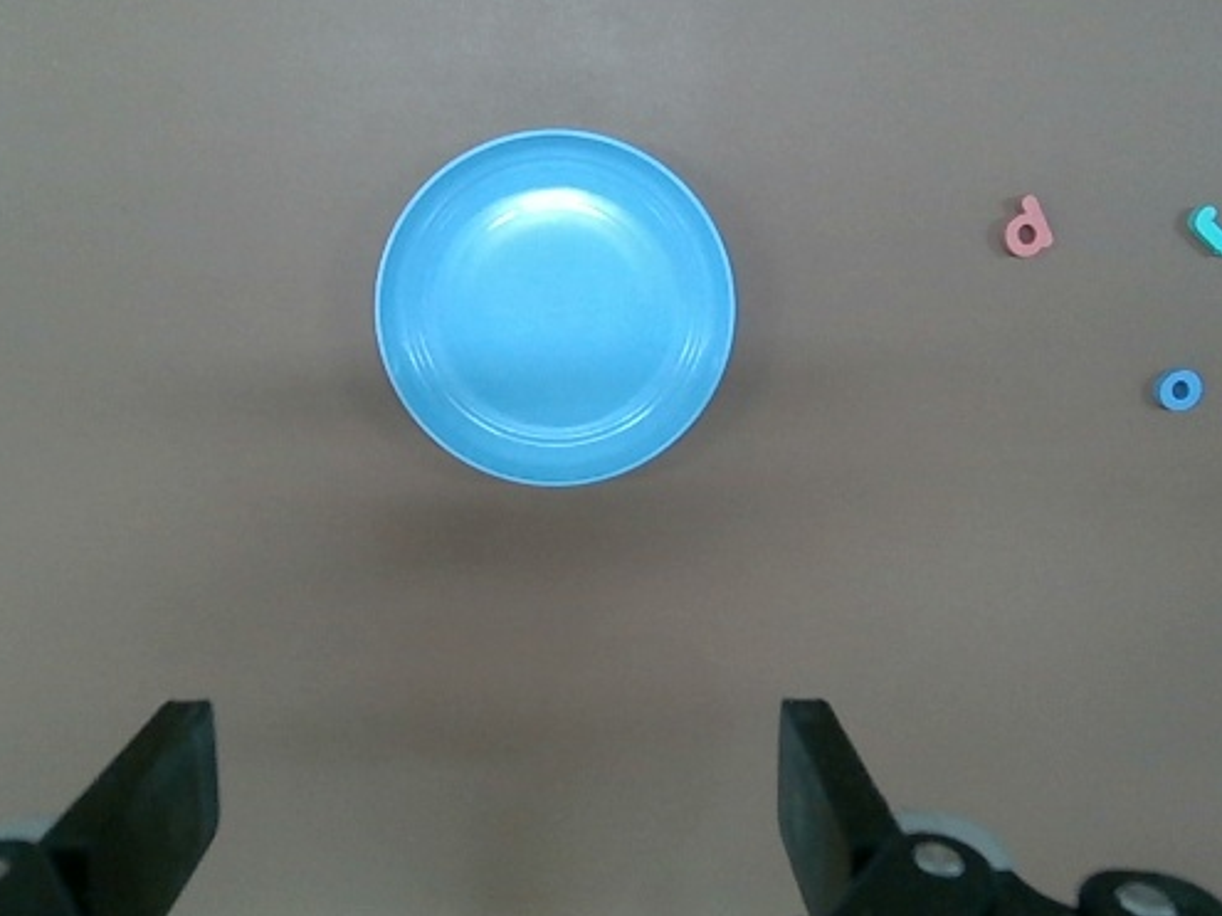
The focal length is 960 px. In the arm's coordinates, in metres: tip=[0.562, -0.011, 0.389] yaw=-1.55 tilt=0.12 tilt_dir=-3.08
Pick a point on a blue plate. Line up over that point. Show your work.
Blue plate: at (556, 280)
Spot straight below the gripper: (538, 324)
Error right in the image ≈ 0.012 m
Error up in the image ≈ 0.026 m
Image right, in the arm's axes = (cos(yaw), sin(yaw)) = (cos(-1.55), sin(-1.55)) = (0.021, -1.000)
Image up, in the arm's axes = (-sin(yaw), cos(yaw)) = (1.000, 0.021)
Move = error right × image right + error up × image up = 0.012 × (0.021, -1.000) + 0.026 × (1.000, 0.021) = (0.026, -0.011) m
Target = tip + move = (0.562, -0.011) + (0.026, -0.011) = (0.588, -0.022) m
Distance to move = √(0.026² + (-0.011)²) = 0.028 m
Lined up before the move (within 0.02 m)? 0.028 ≥ 0.02, so no
